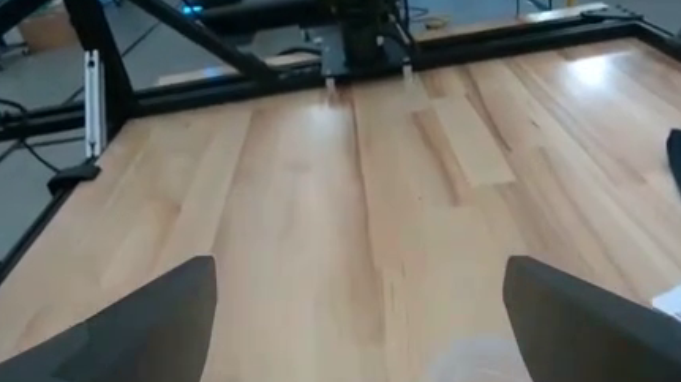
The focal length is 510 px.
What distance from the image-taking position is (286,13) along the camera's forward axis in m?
0.973

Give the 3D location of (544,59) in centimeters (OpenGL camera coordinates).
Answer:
(26.9, 17.5, -68.6)

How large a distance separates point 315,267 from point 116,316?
0.328 meters

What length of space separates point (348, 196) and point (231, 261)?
12.4 cm

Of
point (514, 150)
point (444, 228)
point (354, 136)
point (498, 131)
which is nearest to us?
point (444, 228)

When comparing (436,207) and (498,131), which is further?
(498,131)

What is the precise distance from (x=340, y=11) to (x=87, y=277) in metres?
0.457

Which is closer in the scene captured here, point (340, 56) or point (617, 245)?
point (617, 245)

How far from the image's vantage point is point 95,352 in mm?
63

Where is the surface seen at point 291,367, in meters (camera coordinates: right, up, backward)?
(-0.031, -0.111, -0.322)

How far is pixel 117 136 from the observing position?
0.694 meters

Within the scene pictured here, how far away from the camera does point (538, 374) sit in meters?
0.096

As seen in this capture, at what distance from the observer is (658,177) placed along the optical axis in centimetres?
43.2

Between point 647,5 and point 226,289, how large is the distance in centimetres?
366.5

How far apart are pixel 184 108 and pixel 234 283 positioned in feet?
1.371

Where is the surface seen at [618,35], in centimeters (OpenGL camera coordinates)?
(38.0, 21.3, -70.9)

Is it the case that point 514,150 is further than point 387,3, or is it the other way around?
point 387,3

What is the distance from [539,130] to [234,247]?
12.85 inches

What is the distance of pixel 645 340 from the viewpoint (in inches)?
2.76

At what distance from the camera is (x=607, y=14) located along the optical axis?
0.741m

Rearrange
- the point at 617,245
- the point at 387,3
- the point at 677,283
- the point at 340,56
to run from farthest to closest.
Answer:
the point at 340,56, the point at 387,3, the point at 617,245, the point at 677,283

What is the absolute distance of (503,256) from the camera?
1.242ft

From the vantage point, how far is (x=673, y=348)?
0.223 ft
